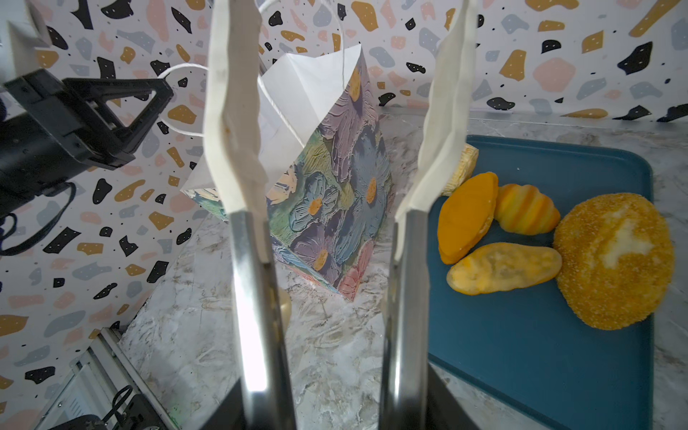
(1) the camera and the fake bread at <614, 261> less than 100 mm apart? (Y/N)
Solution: N
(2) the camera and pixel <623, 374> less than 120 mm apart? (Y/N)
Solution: N
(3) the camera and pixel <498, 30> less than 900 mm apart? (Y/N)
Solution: Y
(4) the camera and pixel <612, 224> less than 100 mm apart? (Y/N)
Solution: N
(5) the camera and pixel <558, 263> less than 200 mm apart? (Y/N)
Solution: N
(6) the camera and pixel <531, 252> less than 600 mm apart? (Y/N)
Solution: Y
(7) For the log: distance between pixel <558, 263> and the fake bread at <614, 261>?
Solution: 47 mm
